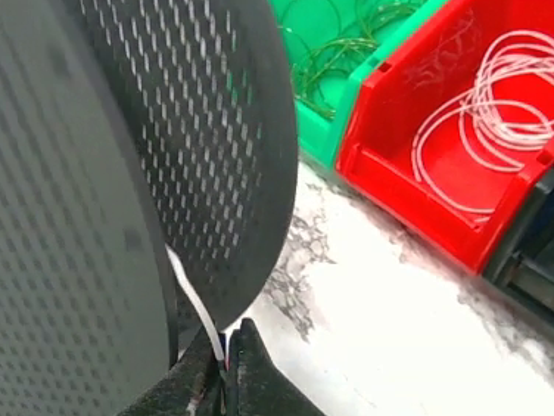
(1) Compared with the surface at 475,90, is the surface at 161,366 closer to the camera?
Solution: yep
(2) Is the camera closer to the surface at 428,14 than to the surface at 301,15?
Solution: yep
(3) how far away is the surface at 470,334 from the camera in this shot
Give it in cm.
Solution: 35.0
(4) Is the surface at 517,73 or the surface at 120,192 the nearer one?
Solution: surface at 120,192
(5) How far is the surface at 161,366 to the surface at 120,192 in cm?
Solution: 3.9
